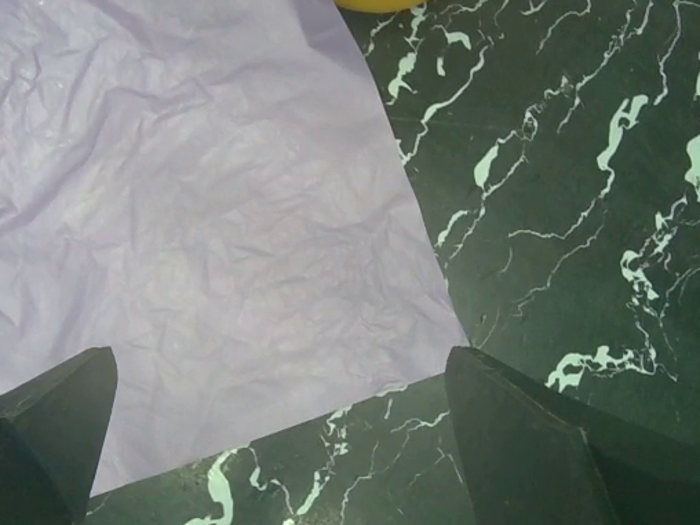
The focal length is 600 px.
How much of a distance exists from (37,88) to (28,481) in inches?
11.59

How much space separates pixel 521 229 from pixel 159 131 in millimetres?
214

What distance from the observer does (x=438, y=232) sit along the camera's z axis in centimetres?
34.8

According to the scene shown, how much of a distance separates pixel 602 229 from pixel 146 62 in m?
0.279

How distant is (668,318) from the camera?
36.0cm

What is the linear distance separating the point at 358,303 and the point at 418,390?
0.059m

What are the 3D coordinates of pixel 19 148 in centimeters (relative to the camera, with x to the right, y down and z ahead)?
(-18.5, -6.4, 31.9)

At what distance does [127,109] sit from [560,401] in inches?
11.74

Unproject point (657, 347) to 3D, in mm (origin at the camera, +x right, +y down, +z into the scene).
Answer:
(174, 49, 357)

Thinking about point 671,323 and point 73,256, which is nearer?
point 73,256

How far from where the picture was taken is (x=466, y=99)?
1.177 ft

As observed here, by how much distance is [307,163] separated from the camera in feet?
1.115

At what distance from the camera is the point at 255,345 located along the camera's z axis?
32.6 cm

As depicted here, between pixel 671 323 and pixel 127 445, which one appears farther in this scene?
pixel 671 323

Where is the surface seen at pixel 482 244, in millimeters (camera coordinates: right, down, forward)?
(74, -10, 351)

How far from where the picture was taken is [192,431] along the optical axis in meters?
0.317

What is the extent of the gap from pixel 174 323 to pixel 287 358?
0.215ft

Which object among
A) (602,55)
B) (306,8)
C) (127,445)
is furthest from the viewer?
(602,55)

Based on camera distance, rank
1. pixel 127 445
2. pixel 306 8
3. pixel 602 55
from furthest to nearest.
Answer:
pixel 602 55, pixel 306 8, pixel 127 445

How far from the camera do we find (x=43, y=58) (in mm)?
325

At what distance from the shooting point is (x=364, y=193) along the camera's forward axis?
34.3 cm

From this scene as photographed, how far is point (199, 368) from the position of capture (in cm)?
32.1

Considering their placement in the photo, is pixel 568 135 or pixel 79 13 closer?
pixel 79 13
